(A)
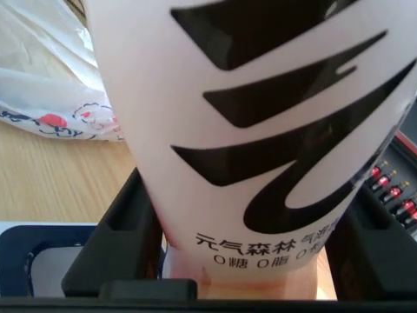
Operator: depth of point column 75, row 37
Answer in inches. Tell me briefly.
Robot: 17.1in from the camera.
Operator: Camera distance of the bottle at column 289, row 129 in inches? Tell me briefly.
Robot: It's about 2.1in away.
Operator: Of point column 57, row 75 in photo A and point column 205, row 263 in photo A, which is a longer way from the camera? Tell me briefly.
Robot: Point column 57, row 75 in photo A.
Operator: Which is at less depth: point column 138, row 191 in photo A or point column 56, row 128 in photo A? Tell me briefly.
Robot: Looks like point column 138, row 191 in photo A.
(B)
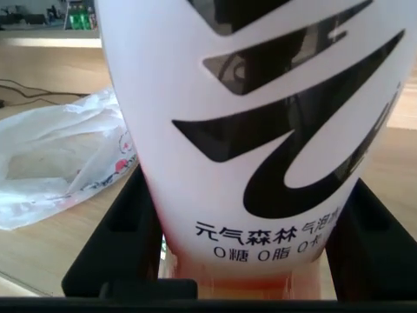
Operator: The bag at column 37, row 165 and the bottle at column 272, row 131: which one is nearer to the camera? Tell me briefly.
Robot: That would be the bottle.
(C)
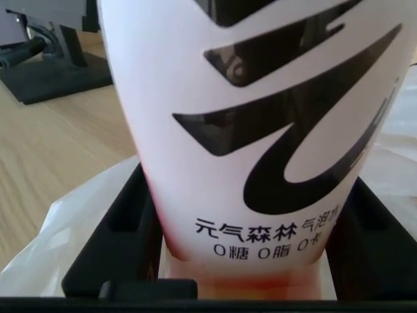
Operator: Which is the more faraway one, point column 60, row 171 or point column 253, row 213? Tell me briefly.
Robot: point column 60, row 171
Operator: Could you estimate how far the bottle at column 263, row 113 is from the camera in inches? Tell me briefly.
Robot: 1.9in from the camera.
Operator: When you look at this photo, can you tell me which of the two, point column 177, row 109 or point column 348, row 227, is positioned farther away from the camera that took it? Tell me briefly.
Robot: Looks like point column 348, row 227.
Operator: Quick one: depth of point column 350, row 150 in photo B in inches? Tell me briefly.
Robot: Approximately 2.3in.
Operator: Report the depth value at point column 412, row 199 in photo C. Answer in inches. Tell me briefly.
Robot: Approximately 7.4in.
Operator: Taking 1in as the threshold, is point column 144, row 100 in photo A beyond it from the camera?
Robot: Yes.
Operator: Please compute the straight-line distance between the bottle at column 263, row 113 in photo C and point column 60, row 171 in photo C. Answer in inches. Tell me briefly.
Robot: roughly 10.2in
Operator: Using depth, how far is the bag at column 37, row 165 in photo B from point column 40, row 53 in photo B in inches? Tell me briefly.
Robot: About 18.3in.
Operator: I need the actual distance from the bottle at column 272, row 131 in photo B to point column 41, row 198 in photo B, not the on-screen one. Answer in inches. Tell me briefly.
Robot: About 15.4in, straight-line.
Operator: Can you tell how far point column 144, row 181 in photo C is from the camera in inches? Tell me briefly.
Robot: I'd say 3.9in.
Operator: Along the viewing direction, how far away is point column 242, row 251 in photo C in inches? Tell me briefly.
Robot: The depth is 2.9in.
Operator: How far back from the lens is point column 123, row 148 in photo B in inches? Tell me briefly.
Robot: The depth is 18.9in.
